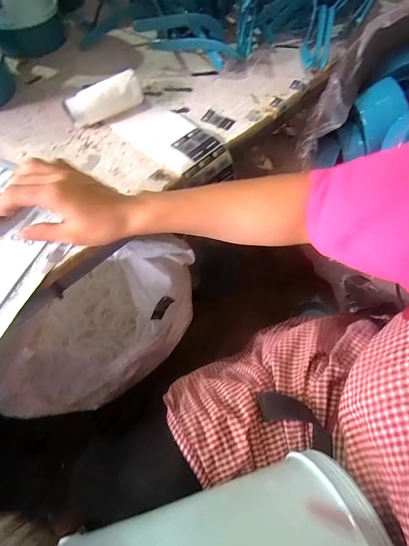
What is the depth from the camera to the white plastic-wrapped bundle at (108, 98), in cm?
48.6
